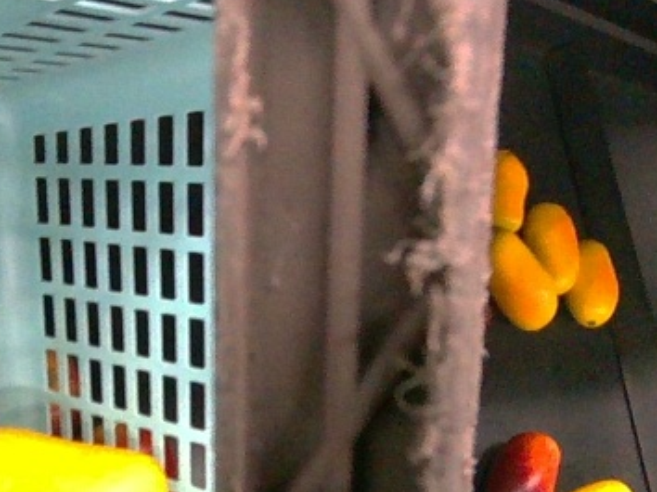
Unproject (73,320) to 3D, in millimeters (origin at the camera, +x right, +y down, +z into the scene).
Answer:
(-118, 34, 332)

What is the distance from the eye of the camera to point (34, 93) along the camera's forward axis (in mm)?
308

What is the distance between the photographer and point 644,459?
0.900 meters

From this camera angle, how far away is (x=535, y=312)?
0.812 metres

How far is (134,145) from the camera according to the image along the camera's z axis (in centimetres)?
29.3

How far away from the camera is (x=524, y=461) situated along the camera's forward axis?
0.670 metres

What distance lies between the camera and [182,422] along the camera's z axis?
0.296m

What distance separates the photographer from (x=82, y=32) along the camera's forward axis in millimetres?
233

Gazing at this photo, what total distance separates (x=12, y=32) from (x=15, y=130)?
0.111m

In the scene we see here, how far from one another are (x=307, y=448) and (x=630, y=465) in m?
0.927

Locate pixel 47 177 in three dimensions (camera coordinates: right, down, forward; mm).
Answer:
(-124, -31, 321)

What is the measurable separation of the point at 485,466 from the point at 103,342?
478 millimetres

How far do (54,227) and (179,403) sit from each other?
0.100 m

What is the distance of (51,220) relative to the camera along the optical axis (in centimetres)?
32.5

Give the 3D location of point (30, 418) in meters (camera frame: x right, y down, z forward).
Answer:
(-0.141, 0.081, 0.332)

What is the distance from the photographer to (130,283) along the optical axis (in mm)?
302

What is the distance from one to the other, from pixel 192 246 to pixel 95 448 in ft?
0.329
